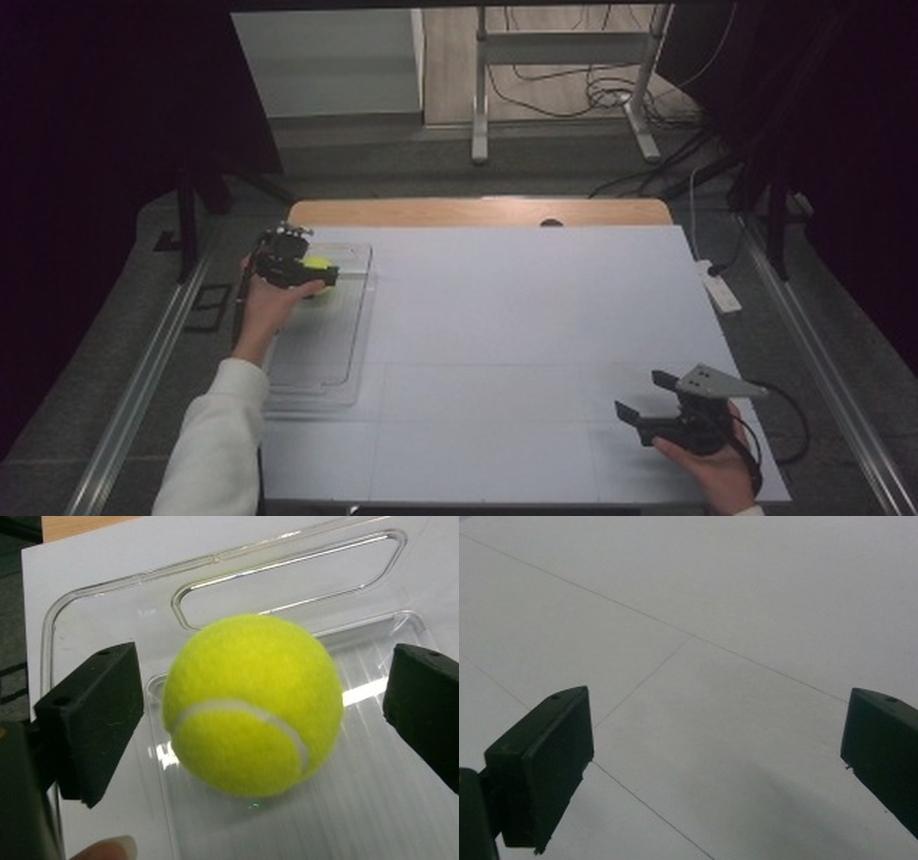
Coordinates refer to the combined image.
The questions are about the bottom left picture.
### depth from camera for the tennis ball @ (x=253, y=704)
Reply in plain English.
Estimated at 8.8 cm.

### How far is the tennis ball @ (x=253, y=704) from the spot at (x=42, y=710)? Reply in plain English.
Looks like 5.1 cm.

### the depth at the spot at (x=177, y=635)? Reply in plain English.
That's 17.1 cm.

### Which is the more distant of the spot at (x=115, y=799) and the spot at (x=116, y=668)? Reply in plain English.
The spot at (x=115, y=799).

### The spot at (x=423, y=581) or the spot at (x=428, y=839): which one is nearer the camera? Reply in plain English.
The spot at (x=428, y=839) is the nearer one.

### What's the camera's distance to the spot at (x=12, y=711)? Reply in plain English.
It's 95.3 cm away.

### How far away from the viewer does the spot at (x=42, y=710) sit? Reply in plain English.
Its depth is about 6.9 cm.

